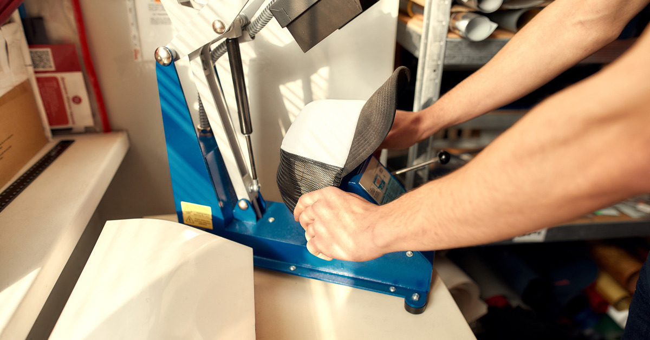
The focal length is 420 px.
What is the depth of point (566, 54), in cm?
58.0
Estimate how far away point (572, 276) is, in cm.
94.3
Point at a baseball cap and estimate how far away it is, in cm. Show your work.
Position in the image: (335, 139)
Opposite edges: (277, 186), (410, 75)
Size in the image = √((410 - 277)² + (186 - 75)²) = 173 px
Physical size ≈ 24.0 cm
Distance from the camera = focal length × physical size / size in the image = 420 × 24.0 / 173 = 58.3 cm
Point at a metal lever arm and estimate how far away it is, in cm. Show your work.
Position in the image: (241, 100)
Opposite edges: (232, 38), (257, 189)
Size in the image = √((257 - 232)² + (189 - 38)²) = 153 px
Physical size ≈ 23.0 cm
Distance from the camera = focal length × physical size / size in the image = 420 × 23.0 / 153 = 63.1 cm
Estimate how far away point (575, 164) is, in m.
0.345
